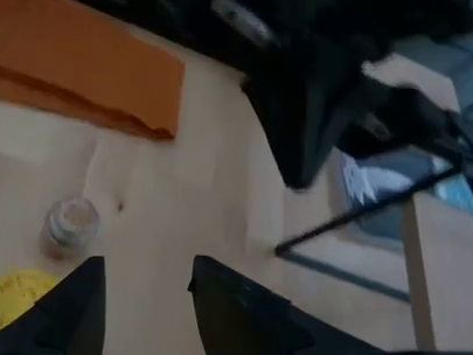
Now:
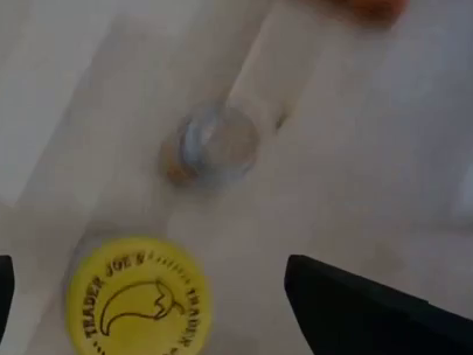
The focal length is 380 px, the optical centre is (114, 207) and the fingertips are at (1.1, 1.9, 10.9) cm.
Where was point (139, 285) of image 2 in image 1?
[19, 293]
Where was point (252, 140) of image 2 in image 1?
[91, 213]
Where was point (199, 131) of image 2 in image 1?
[56, 212]
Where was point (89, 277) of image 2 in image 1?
out of view
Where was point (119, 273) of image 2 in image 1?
[7, 289]
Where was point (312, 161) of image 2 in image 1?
[146, 228]
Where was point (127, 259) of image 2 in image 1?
[11, 280]
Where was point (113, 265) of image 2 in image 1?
[4, 285]
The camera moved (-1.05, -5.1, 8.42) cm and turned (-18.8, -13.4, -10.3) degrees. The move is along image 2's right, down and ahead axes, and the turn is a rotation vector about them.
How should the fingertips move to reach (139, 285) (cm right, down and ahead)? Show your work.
Match in image 1: (19, 293)
Lens distortion: small
Corrected for the turn = (19, 293) rotated by (18.8, 13.4, 10.3) degrees = (109, 156)
Shift in y = 156 − 285 = -129 px
Pixels from centre = 156 − 207 = -51 px
Depth = (focal length × move down − pixels from centre × move ahead) / shift = (380 × (-5.1) − (-51) × 8.42) / (-129) = (-1938 − (-429.42)) / (-129) = -1508.58 / (-129) = 11.7 cm
Right of the camera = (x − centre x) × depth / focal length = (139 − 114) × 11.7 / 380 = 0.8 cm
Down from the camera = (y − centre y) × depth / focal length = (285 − 207) × 11.7 / 380 = 2.4 cm
Offset = (right, down, depth) − fingertips = (0.8, 2.4, 11.7) − (1.1, 1.9, 10.9) = (-0.3, 0.5, 0.8) cm
Is that point where the fingertips would close? maybe
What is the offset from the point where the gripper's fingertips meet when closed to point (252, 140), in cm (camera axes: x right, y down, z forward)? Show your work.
Match in image 1: (91, 213)
Lens distortion: small
Corrected for the turn = (91, 213) rotated by (18.8, 13.4, 10.3) degrees = (193, 87)
Shift in x = 193 − 252 = -59 px
Pixels from centre = 193 − 114 = 79 px
Depth = (focal length × move right − pixels from centre × move ahead) / shift = (380 × (-1.05) − 79 × 8.42) / (-59) = (-399 − 665.18) / (-59) = -1064.18 / (-59) = 18.0 cm
Right of the camera = (x − centre x) × depth / focal length = (252 − 114) × 18.0 / 380 = 6.5 cm
Down from the camera = (y − centre y) × depth / focal length = (140 − 207) × 18.0 / 380 = -3.2 cm
Offset = (right, down, depth) − fingertips = (6.5, -3.2, 18.0) − (1.1, 1.9, 10.9) = (5.4, -5.1, 7.1) cm
Is that point where the fingertips would close? no
